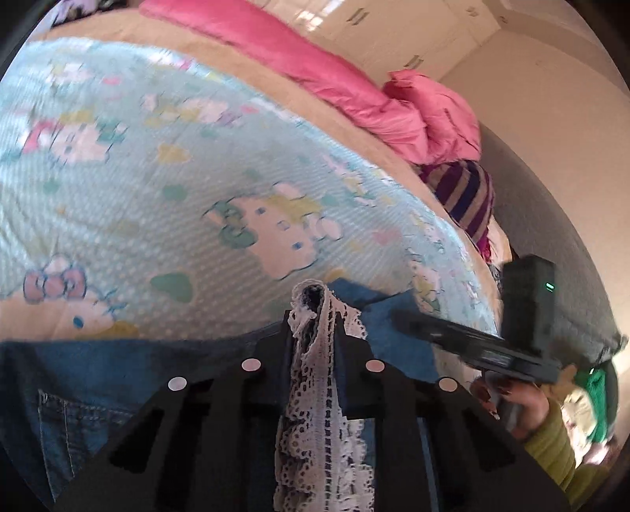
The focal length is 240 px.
| pixel of the striped cloth | (469, 200) |
| the pink duvet at pixel (354, 90) vs the spot at (182, 165) farther | The pink duvet at pixel (354, 90). |
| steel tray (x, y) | Not in the image. |
